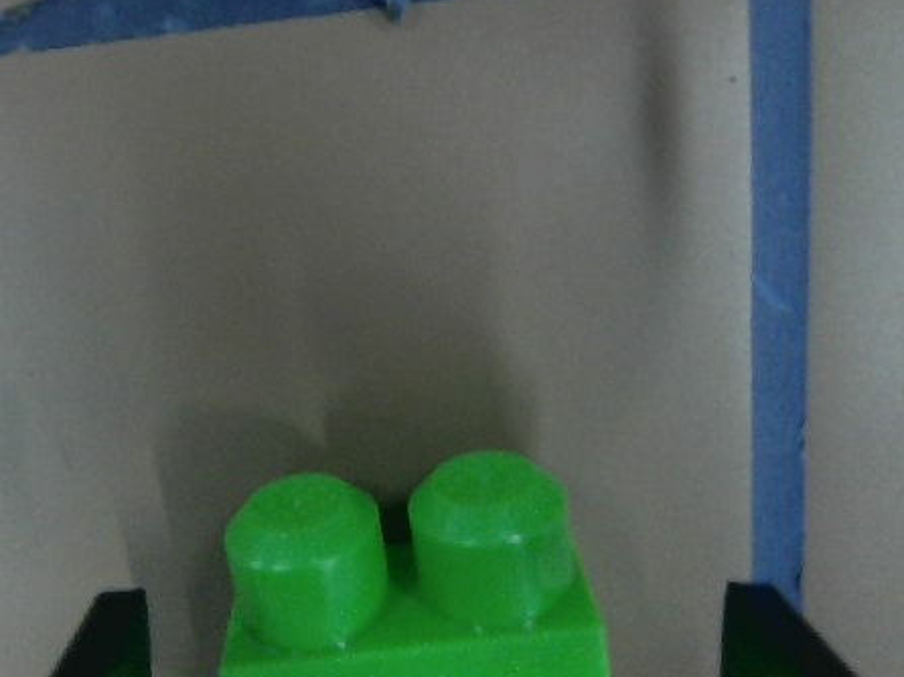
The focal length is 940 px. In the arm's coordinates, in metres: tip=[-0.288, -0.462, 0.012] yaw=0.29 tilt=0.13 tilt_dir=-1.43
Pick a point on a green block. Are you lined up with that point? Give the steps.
Green block: pixel (459, 643)
Spot straight below the gripper: (430, 609)
Offset right in the picture ≈ 0.003 m
Offset up in the picture ≈ 0.001 m
Picture right, in the arm's axes = (cos(yaw), sin(yaw)) = (cos(0.29), sin(0.29)) = (0.958, 0.286)
Picture up, in the arm's axes = (-sin(yaw), cos(yaw)) = (-0.286, 0.958)
Move = offset right × picture right + offset up × picture up = 0.003 × (0.958, 0.286) + 0.001 × (-0.286, 0.958) = (0.003, 0.002) m
Goal = tip + move = (-0.288, -0.462) + (0.003, 0.002) = (-0.285, -0.460) m
Distance to move = √(0.003² + 0.002²) = 0.004 m
Lined up (within 0.02 m)? 0.004 < 0.02, so yes
